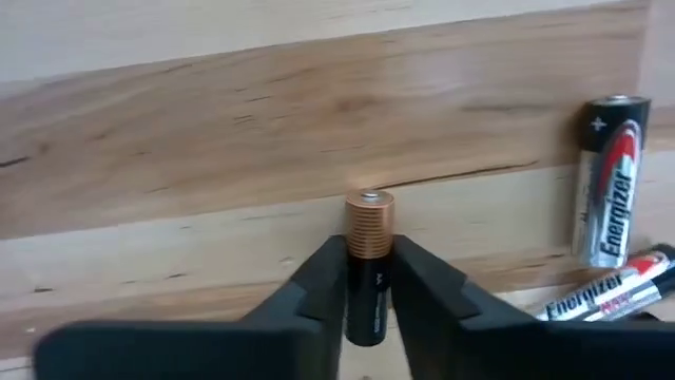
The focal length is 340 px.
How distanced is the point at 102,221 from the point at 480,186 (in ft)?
0.371

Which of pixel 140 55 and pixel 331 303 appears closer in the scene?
pixel 331 303

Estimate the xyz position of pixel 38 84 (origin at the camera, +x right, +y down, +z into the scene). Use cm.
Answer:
(-7.8, -2.8, 8.7)

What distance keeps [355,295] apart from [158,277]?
6.3cm

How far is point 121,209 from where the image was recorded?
0.326 feet

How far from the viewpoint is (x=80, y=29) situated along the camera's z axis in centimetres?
8.3

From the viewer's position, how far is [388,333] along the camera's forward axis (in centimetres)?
12.0

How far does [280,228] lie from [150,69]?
0.055 metres

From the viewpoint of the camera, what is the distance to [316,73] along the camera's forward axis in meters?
0.090

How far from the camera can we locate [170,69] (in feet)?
0.287

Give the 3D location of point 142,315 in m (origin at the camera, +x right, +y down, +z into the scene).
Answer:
(-0.065, 0.040, 0.112)

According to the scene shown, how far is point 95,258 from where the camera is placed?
0.104m

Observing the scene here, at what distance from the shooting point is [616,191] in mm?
93

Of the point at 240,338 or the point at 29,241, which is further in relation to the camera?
the point at 29,241

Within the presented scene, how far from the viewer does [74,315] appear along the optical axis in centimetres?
11.1

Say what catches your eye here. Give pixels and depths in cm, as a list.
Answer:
- copper-topped battery (368,245): 9.5 cm

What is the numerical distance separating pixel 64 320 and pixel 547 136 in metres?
0.162

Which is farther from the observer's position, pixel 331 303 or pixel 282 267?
pixel 282 267
